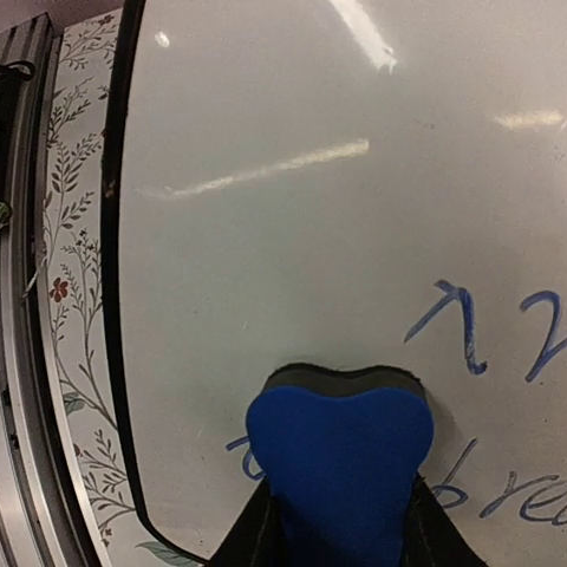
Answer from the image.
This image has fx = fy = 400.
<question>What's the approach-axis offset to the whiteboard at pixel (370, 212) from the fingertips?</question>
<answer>1.5 centimeters</answer>
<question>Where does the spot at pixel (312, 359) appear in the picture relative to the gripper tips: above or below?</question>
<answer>above</answer>
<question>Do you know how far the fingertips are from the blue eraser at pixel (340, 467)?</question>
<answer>2.6 centimeters</answer>
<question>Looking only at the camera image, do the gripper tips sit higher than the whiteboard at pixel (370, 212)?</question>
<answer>no</answer>
